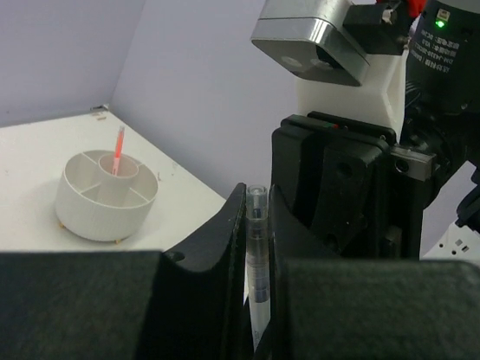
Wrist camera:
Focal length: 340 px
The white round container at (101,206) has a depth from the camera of 489 millimetres.
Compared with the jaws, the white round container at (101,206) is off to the left.
